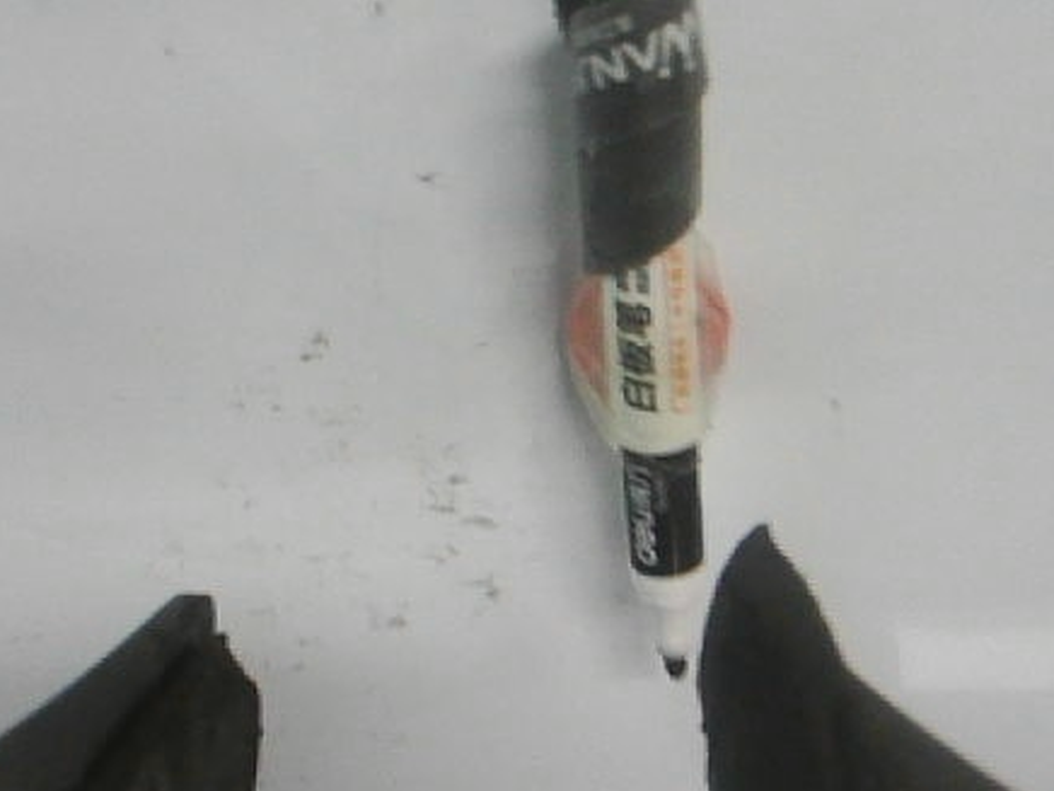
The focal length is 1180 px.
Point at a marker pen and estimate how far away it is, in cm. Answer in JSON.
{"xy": [649, 322], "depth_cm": 19.6}
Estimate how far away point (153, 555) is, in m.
0.256
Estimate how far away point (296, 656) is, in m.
0.265
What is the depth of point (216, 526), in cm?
25.2
